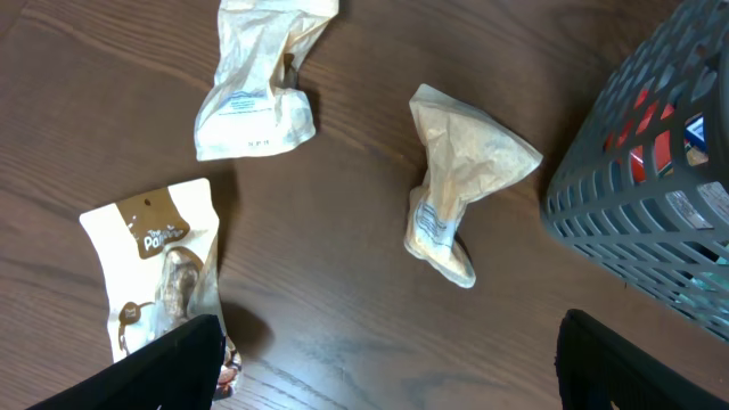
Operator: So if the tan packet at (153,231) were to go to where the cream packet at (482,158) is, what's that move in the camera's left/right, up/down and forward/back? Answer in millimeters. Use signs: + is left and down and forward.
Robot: -341, -76, +3
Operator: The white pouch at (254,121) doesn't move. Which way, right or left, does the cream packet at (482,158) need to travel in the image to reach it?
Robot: left
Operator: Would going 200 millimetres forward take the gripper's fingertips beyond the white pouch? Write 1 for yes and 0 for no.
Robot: 0
